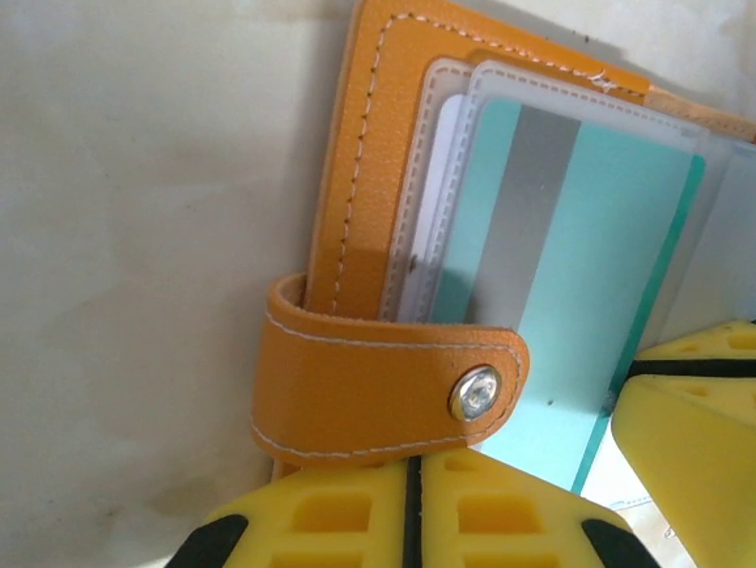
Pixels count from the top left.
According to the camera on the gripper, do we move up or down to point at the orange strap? up
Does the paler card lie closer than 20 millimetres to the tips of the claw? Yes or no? no
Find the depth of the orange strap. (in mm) 70 millimetres
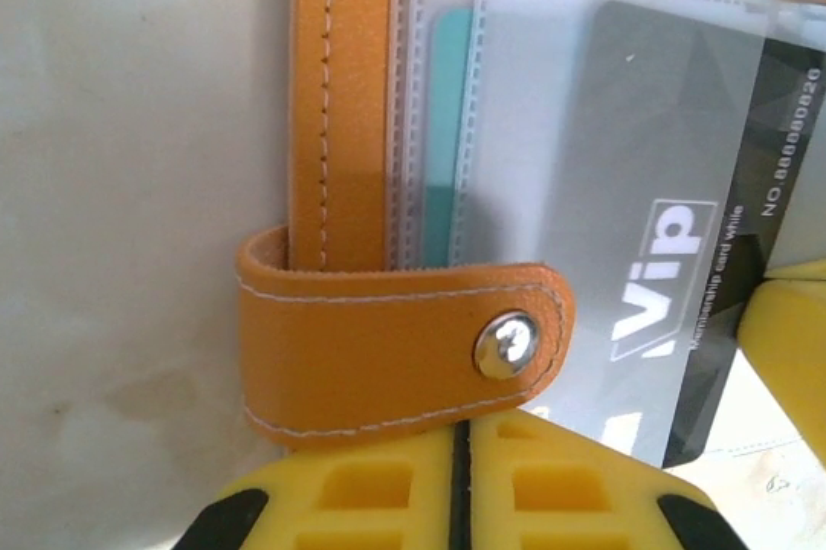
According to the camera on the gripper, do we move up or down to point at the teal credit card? up
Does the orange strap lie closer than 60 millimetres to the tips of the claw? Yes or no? yes
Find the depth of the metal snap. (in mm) 75 millimetres
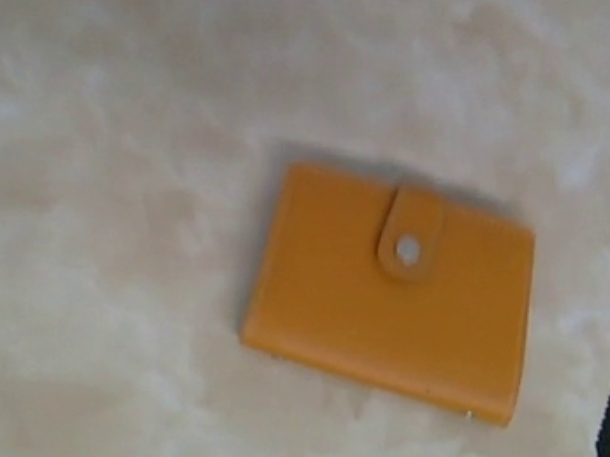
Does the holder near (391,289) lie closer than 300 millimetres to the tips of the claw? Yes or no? yes
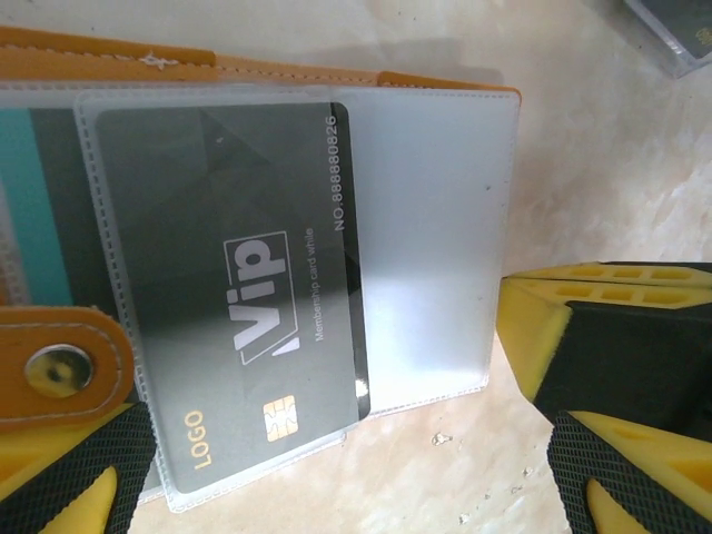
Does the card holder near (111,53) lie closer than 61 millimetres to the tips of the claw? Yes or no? no
